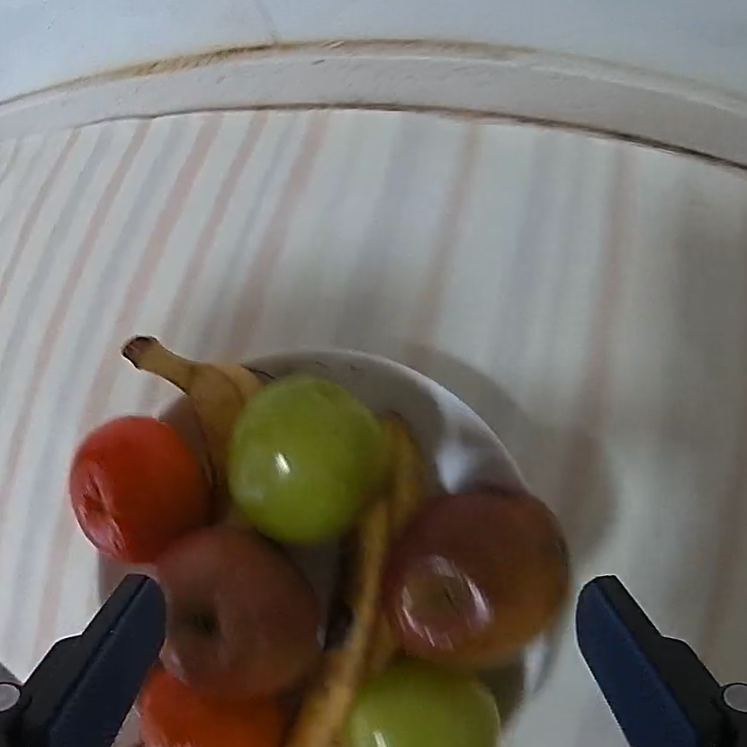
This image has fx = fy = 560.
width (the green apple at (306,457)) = 56 millimetres
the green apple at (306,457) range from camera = 181 millimetres
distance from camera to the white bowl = 225 millimetres
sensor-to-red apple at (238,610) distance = 166 millimetres
